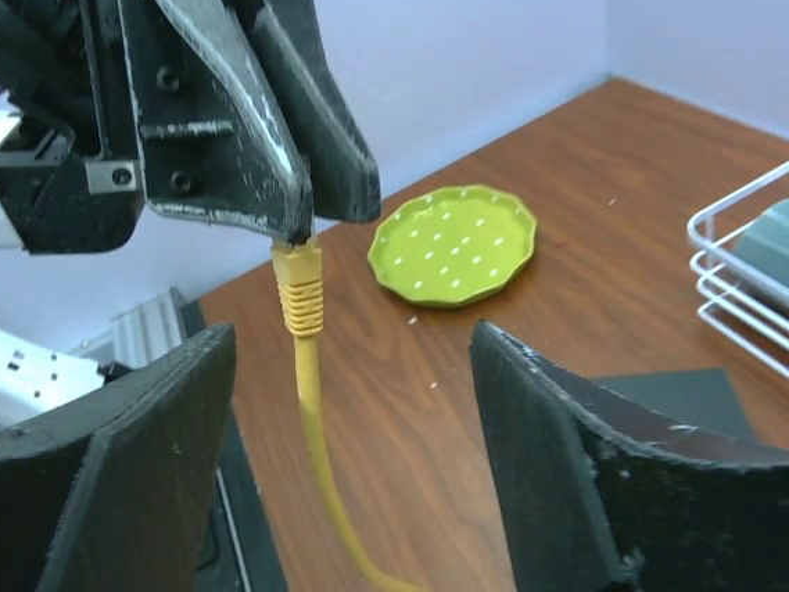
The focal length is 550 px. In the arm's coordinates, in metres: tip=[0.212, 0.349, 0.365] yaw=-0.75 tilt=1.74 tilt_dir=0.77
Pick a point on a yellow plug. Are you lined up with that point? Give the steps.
Yellow plug: at (297, 265)
Spot straight below the gripper: (351, 333)
Gap right in the picture ≈ -0.006 m
Gap up in the picture ≈ -0.001 m
Picture right, in the arm's axes = (cos(yaw), sin(yaw)) = (cos(-0.75), sin(-0.75)) = (0.732, -0.682)
Picture up, in the arm's axes = (-sin(yaw), cos(yaw)) = (0.682, 0.732)
Move = gap right × picture right + gap up × picture up = -0.006 × (0.732, -0.682) + (-0.001) × (0.682, 0.732) = (-0.005, 0.003) m
Target = tip + move = (0.212, 0.349) + (-0.005, 0.003) = (0.207, 0.352) m
Distance to move = √((-0.005)² + 0.003²) = 0.006 m
Lined up (within 0.02 m)? 0.006 < 0.02, so yes
